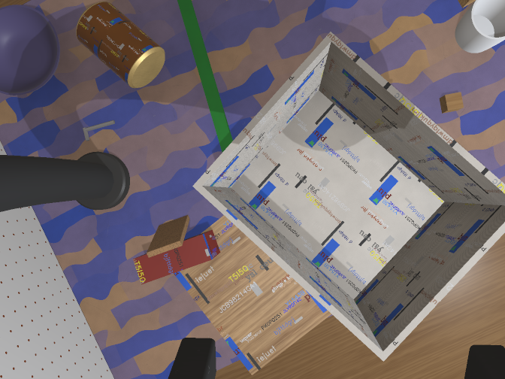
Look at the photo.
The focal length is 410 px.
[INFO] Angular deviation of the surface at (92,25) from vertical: 81°
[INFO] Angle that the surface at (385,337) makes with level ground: 90°
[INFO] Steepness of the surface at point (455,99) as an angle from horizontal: 0°
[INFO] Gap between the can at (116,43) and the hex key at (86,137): 0.065m
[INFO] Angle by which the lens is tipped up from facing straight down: 6°
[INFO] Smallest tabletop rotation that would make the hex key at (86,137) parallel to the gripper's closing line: 16°
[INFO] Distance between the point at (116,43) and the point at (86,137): 0.161m
